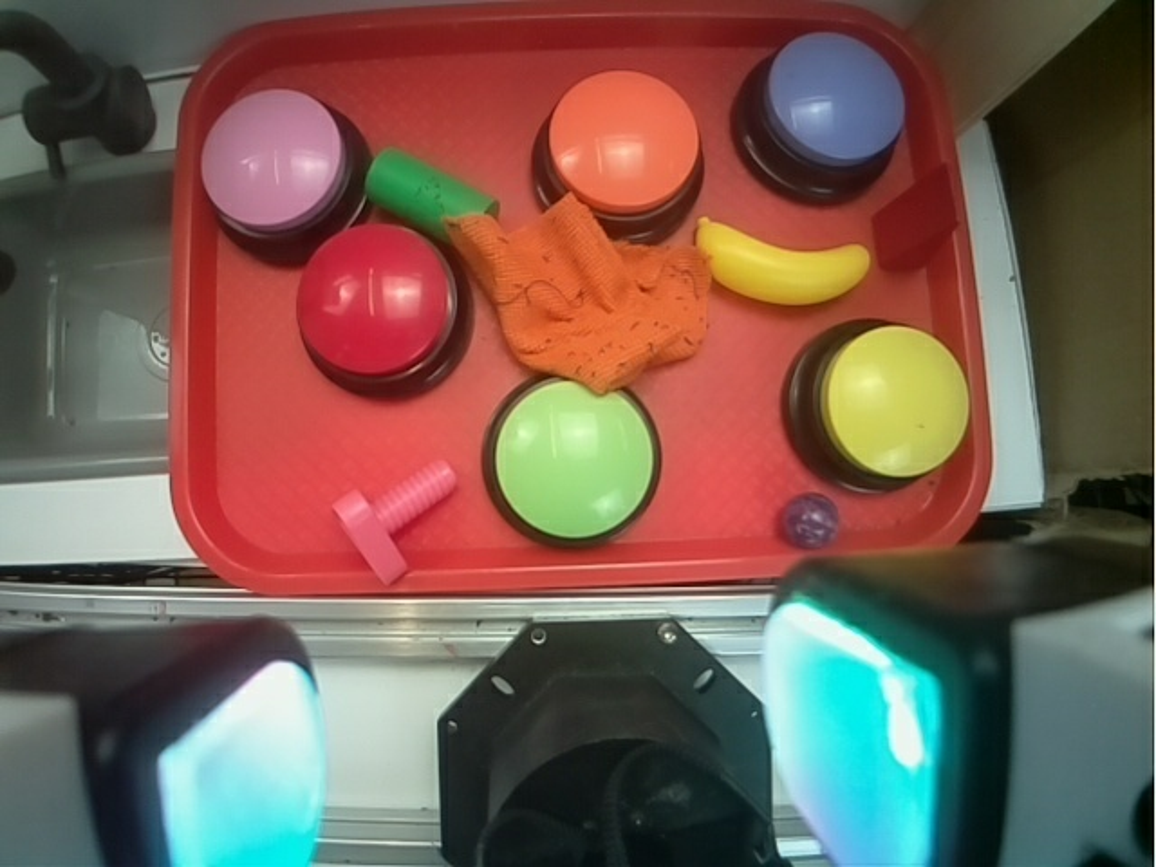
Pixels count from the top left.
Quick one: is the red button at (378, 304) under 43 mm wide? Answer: No
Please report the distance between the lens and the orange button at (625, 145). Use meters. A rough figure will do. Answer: Around 0.27 m
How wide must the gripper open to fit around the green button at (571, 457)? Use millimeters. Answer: Around 80 mm
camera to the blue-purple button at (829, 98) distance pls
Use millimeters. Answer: Around 280 mm
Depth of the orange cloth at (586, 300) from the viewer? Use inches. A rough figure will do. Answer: Around 11 in
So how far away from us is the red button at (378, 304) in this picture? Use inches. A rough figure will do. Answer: Around 10 in
